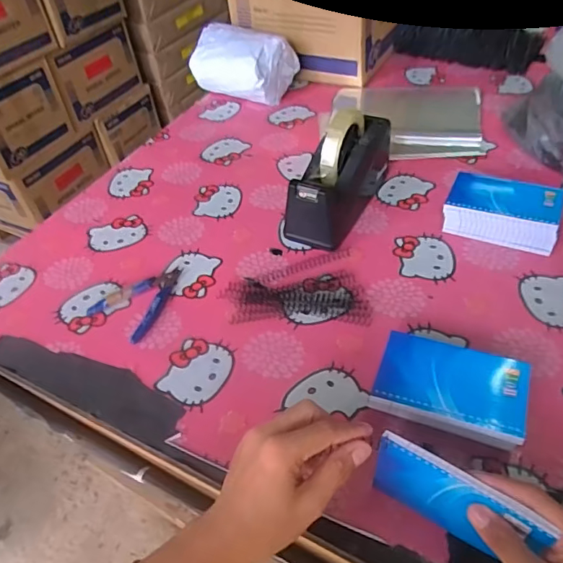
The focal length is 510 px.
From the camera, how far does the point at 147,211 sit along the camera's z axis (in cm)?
77.4

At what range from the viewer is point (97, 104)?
2149mm

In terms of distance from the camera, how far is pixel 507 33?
1059mm

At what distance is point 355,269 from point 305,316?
97mm

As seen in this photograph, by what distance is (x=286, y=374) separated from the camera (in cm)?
53.9

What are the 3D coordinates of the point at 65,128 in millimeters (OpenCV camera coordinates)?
(-865, -614, 2025)

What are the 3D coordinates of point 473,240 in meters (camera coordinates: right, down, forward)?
(0.251, -0.053, 0.661)

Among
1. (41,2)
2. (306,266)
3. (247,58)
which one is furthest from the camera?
(41,2)

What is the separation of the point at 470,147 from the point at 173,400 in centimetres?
61.3

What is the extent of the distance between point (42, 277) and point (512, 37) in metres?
1.02

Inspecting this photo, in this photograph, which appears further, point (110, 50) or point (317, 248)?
point (110, 50)

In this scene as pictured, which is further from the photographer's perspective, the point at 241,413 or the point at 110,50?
the point at 110,50

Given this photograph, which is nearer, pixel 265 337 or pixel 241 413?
pixel 241 413

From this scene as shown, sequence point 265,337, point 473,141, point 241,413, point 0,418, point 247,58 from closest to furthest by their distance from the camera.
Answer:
1. point 241,413
2. point 265,337
3. point 473,141
4. point 247,58
5. point 0,418

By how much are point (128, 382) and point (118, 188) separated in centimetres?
40.2

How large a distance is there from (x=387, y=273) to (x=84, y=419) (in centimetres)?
38.4

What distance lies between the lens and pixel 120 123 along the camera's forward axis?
2.28 meters

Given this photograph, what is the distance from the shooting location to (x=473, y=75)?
1010 millimetres

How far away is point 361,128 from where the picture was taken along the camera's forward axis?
0.70 m

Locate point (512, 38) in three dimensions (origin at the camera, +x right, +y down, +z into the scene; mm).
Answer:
(482, -506, 1054)

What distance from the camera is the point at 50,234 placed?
762 millimetres

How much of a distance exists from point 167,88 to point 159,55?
0.504ft

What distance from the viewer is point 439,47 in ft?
3.45
